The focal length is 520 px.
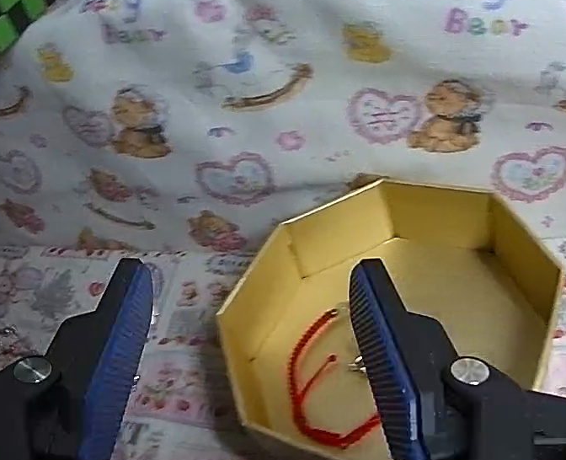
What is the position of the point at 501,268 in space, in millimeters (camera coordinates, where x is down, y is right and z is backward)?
(20, 97, -216)

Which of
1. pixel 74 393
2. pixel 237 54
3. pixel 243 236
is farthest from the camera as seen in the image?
pixel 243 236

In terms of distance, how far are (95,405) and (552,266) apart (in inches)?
6.09

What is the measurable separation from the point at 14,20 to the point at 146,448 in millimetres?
191

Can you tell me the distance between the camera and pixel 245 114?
20.9 cm

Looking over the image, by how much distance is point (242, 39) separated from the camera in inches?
7.17

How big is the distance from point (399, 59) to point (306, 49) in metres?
0.04

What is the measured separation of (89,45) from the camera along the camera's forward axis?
0.19 metres

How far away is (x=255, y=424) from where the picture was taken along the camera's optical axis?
16.0 centimetres

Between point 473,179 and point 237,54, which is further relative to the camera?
point 473,179

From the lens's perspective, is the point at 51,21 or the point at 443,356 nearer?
the point at 443,356

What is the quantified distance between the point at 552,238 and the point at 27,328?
28.2 cm

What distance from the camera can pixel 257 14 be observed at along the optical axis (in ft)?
0.57

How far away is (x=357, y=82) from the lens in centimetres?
18.9

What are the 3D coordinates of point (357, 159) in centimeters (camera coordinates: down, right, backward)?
(-2.9, 3.2, -21.6)

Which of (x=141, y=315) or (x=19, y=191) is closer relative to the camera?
(x=141, y=315)

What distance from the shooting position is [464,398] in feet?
0.26

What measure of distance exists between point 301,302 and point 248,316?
0.109 ft

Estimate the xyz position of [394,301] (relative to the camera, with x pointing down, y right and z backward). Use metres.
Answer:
(0.015, 0.023, -0.106)

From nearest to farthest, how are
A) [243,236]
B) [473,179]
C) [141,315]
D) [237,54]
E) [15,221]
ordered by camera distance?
[141,315]
[237,54]
[473,179]
[243,236]
[15,221]

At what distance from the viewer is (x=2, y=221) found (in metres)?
0.31

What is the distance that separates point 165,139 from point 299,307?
98mm

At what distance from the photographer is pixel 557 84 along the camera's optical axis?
165mm
